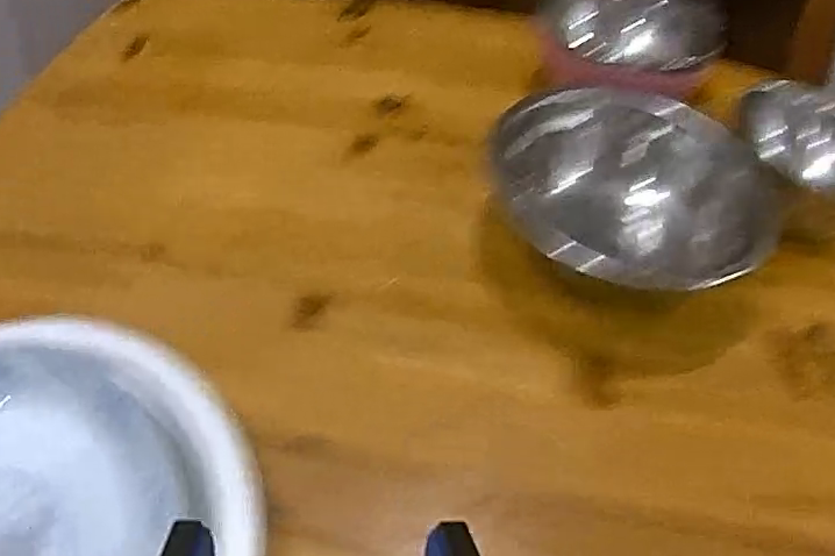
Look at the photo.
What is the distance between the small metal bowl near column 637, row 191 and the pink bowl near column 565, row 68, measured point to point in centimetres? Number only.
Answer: 8.8
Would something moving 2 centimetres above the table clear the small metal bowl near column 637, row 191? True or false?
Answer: false
